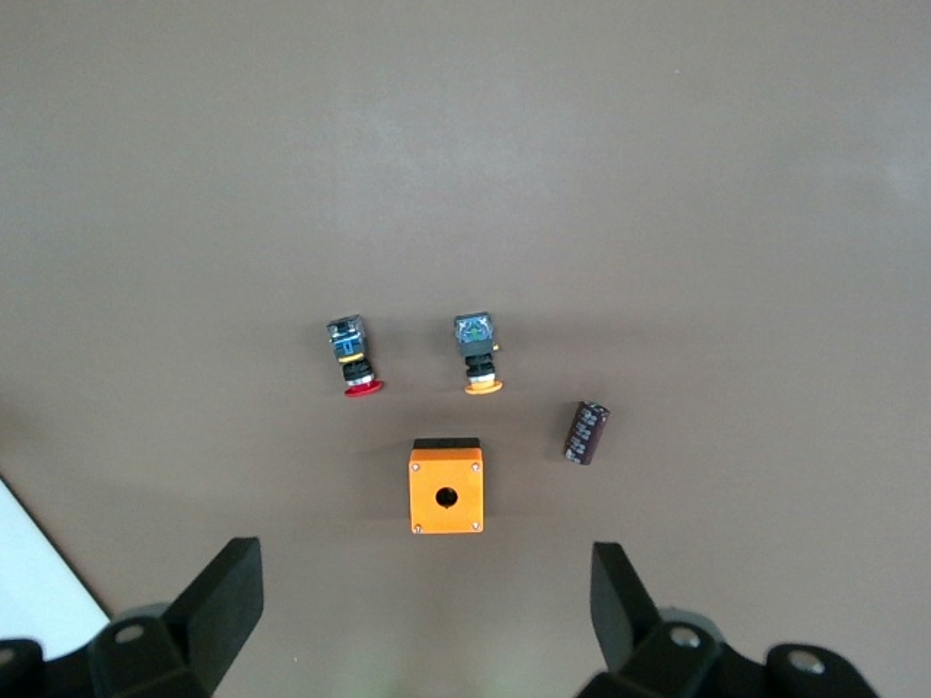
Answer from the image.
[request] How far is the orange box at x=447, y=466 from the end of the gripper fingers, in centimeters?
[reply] About 38.8 cm
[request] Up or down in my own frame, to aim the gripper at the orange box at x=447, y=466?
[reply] Down
